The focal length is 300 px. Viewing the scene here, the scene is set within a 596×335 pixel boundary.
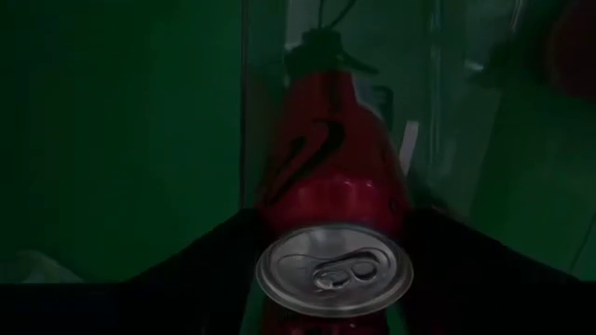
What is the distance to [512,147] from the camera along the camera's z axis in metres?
0.216

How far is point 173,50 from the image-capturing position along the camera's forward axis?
209 millimetres

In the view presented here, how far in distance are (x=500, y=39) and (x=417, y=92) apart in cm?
6.0

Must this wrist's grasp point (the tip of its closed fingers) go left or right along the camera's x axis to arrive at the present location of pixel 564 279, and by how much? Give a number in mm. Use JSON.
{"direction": "right", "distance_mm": 41}

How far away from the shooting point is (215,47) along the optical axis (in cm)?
20.7

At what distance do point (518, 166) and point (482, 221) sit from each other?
0.049m

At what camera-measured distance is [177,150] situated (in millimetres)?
232

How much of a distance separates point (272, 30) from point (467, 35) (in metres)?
0.127

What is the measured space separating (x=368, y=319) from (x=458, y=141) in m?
0.157

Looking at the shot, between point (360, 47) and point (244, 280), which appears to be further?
point (360, 47)

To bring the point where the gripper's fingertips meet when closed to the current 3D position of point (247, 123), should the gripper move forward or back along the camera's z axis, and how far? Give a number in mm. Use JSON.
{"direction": "forward", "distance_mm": 112}

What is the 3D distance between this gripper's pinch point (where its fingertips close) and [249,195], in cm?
14.0

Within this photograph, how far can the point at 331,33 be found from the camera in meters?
0.199

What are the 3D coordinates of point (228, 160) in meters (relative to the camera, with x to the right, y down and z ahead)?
(-0.054, -0.007, 0.232)

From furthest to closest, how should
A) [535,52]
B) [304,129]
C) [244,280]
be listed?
[535,52]
[304,129]
[244,280]

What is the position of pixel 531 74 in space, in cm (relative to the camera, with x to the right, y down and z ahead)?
(15.4, -6.3, 20.0)

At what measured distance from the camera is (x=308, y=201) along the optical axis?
0.298ft

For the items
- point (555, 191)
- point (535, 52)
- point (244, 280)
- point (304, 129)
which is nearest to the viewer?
point (244, 280)

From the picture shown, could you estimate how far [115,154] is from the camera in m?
0.236

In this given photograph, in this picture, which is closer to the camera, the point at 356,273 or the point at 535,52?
the point at 356,273

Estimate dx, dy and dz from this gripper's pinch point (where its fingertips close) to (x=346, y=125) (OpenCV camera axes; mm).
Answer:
(7, -35, 5)

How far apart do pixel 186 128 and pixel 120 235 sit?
4.59 inches

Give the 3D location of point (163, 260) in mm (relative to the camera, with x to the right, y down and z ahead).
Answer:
(-119, 79, 265)

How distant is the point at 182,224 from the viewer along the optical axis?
9.93 inches

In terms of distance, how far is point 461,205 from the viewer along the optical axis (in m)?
0.232

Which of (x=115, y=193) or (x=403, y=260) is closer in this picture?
(x=403, y=260)
